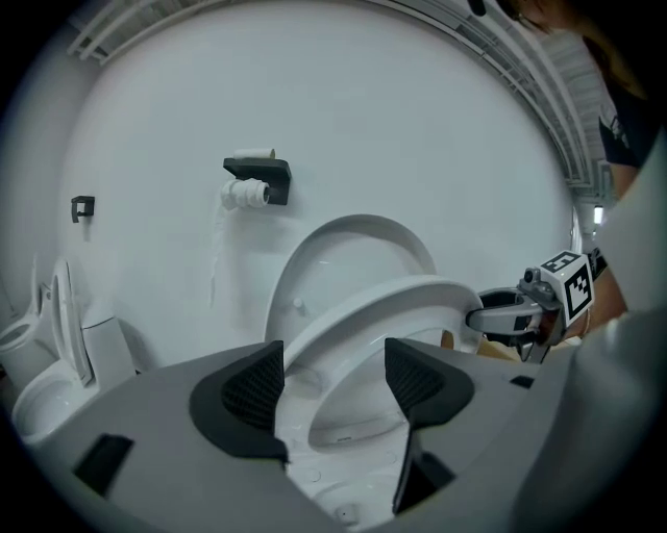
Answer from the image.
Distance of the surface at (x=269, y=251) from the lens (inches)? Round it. ~18 inches.
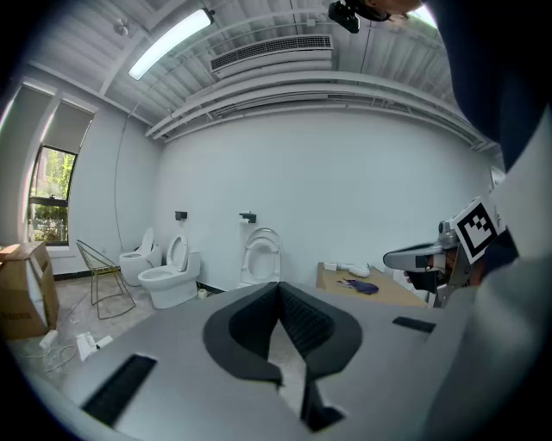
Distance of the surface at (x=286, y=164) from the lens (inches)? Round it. ~56 inches.
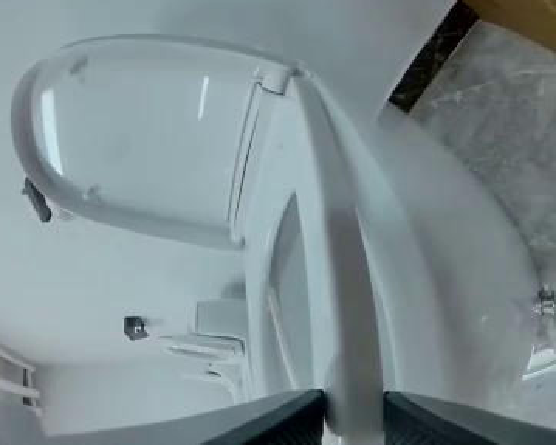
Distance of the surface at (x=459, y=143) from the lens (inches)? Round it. ~20 inches.
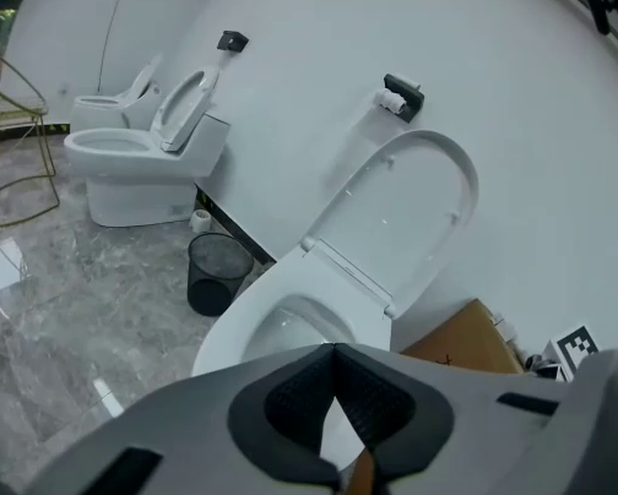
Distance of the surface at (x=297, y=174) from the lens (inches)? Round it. ~34 inches.
